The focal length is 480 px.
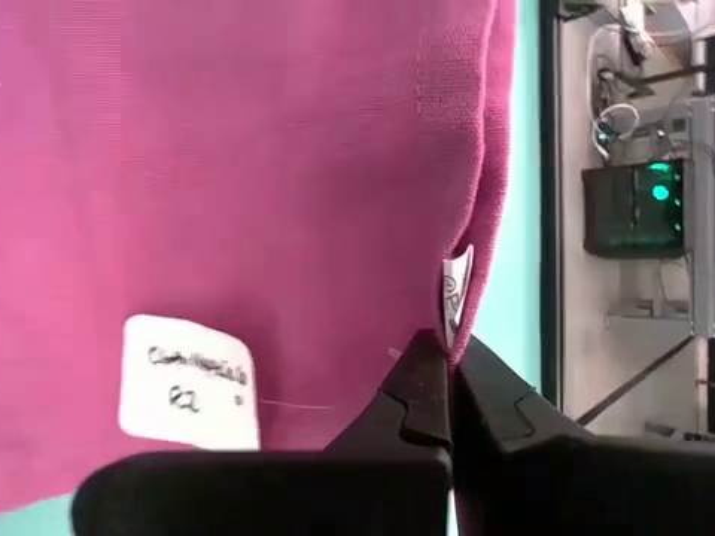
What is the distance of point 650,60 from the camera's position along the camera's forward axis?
9.727 ft

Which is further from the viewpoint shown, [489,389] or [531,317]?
[531,317]

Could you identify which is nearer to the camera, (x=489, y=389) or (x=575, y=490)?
(x=575, y=490)

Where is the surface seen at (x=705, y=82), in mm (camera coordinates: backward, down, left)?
(-2785, -1128, -2114)

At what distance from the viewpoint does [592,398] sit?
8.994 feet

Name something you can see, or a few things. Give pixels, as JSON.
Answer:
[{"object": "white tag", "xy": [189, 378]}]

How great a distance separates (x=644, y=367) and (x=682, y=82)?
190.4 centimetres

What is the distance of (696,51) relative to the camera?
2813 millimetres

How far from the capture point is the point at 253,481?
0.034 m

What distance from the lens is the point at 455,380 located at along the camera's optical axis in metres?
0.081

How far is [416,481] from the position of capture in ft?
0.111

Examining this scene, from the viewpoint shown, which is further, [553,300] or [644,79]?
[644,79]

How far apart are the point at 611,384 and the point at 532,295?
290.9cm

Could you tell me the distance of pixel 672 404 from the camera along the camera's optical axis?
11.536 ft

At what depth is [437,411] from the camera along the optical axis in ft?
0.223

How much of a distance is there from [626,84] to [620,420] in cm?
216.0

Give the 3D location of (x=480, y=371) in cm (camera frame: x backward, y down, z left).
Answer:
(-8.0, 1.7, -2.1)

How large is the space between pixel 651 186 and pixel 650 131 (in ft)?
1.578
